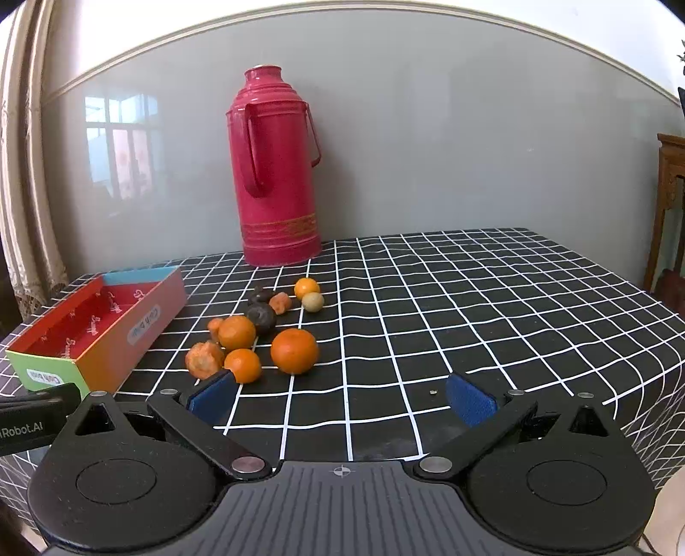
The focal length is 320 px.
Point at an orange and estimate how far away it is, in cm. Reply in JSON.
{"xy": [293, 348], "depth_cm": 26.2}
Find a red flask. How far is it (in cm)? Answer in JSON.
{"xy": [267, 116], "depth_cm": 43.7}
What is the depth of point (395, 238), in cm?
63.6
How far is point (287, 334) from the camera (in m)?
0.273
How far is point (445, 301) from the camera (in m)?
0.378
